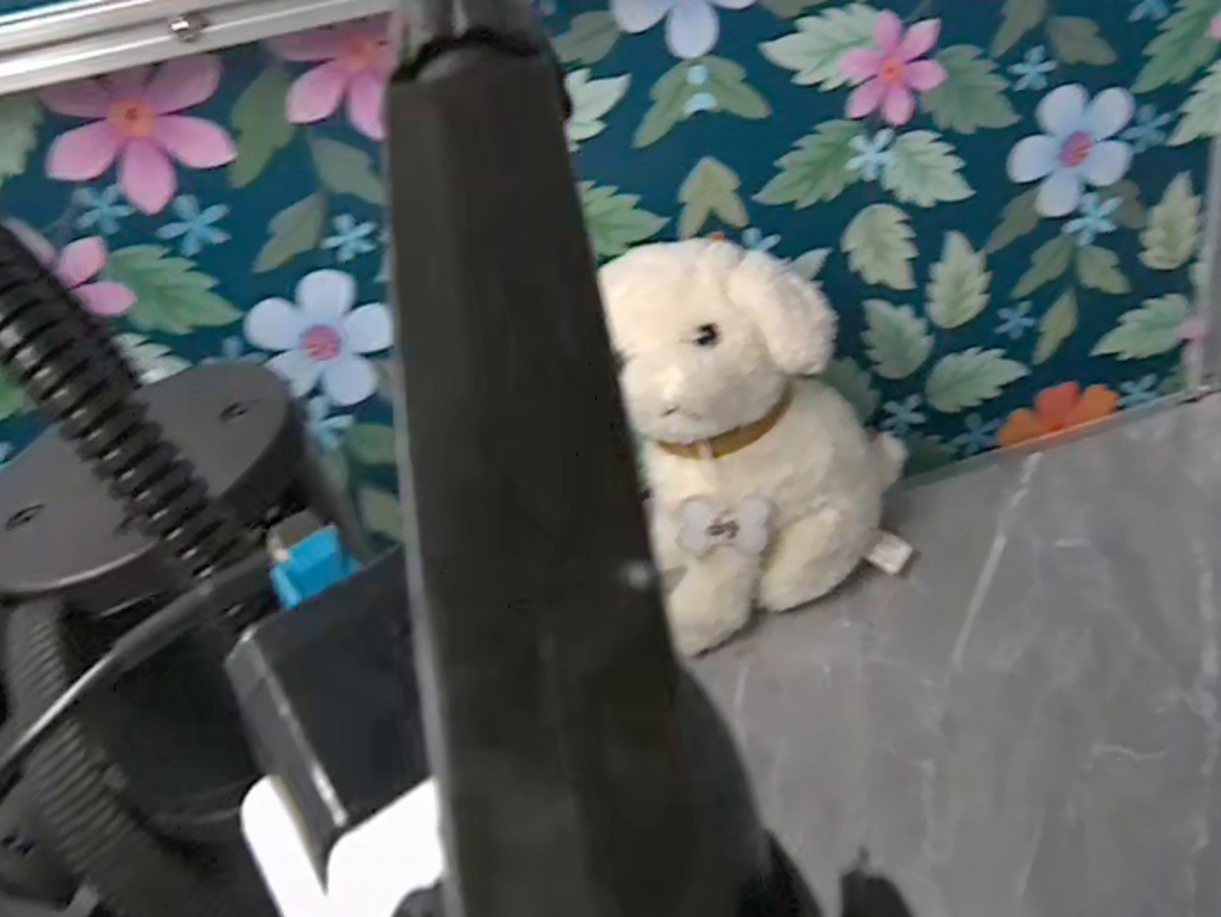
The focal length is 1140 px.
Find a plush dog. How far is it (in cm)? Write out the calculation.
Position in the image: (766, 463)
Endpoints: (726, 242), (800, 603)
Size in the image = √((800 − 726)² + (603 − 242)²) = 369 px
True size ≈ 21.1 cm
Depth = focal length × true size / size in the image = 1140 × 21.1 / 369 = 65.2 cm
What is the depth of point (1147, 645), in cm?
65.7
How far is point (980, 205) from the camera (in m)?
0.752
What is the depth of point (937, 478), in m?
0.799
